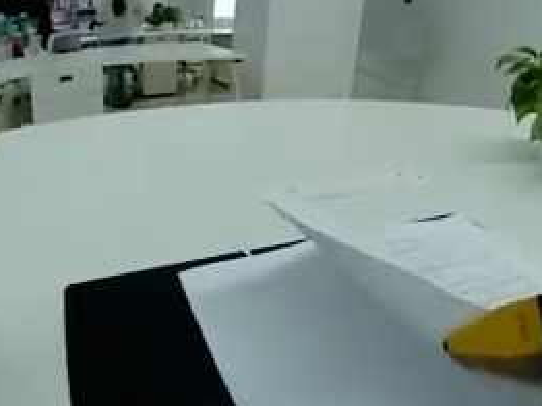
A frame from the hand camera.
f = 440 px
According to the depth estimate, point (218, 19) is 6.59 m from the camera.
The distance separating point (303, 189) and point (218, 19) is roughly 6.73 m.
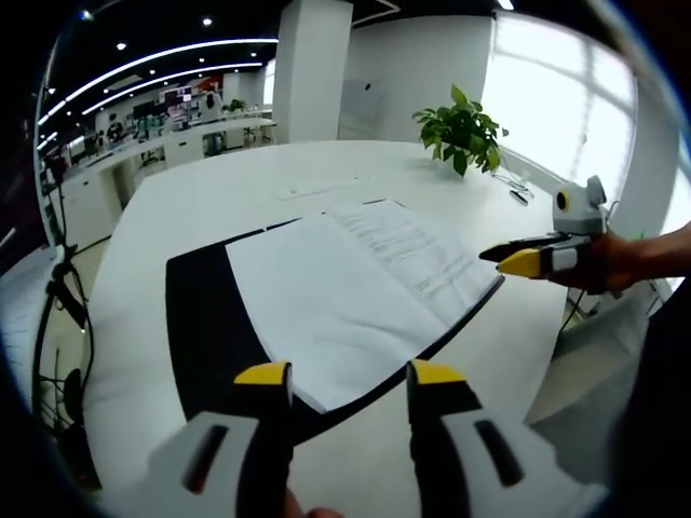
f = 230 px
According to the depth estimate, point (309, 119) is 2.46 m from the camera.
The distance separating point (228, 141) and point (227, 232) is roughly 4.78 m.
